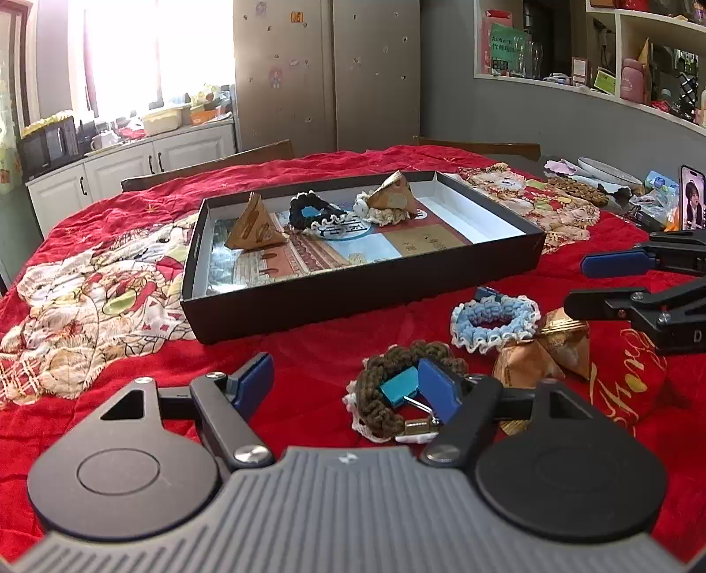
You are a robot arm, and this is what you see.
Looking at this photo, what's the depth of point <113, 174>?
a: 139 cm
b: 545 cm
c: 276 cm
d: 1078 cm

a

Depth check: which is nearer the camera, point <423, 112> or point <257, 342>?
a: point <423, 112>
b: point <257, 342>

b

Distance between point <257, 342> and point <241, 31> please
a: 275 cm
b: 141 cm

b

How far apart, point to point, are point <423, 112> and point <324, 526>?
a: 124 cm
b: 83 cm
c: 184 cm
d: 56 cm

c

